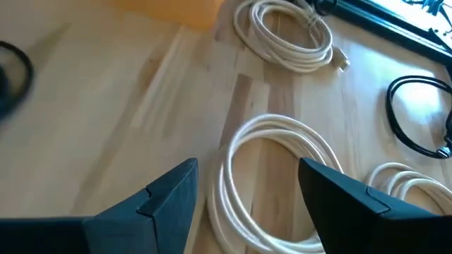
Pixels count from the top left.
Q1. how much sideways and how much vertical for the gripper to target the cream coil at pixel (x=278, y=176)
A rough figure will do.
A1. 4 centimeters right, then 8 centimeters down

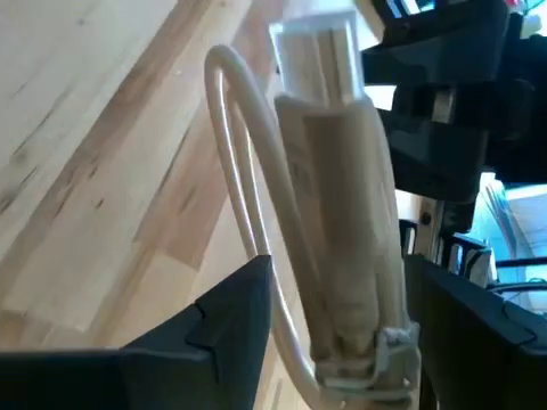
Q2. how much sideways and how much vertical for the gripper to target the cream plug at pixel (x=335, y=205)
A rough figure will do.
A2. 0 centimeters left, then 3 centimeters up

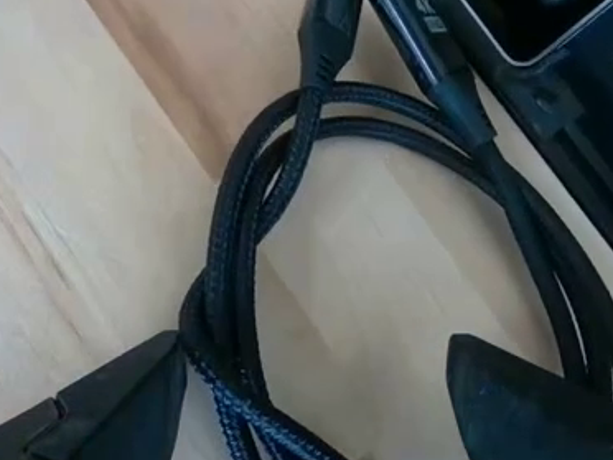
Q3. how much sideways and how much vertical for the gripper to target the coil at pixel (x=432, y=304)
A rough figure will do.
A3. 3 centimeters right, then 0 centimeters up

